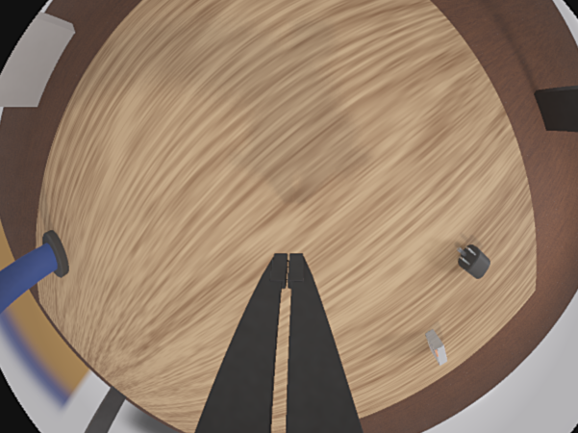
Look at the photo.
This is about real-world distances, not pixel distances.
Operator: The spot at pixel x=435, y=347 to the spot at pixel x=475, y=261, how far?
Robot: 12.7 centimetres.
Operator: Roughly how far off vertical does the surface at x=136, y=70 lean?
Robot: 90 degrees.
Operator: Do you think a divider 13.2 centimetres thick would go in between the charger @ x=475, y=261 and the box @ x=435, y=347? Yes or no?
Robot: No.
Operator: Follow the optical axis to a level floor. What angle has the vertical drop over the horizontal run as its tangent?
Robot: 75 degrees.
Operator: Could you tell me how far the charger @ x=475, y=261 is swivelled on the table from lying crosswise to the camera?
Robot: 28 degrees.
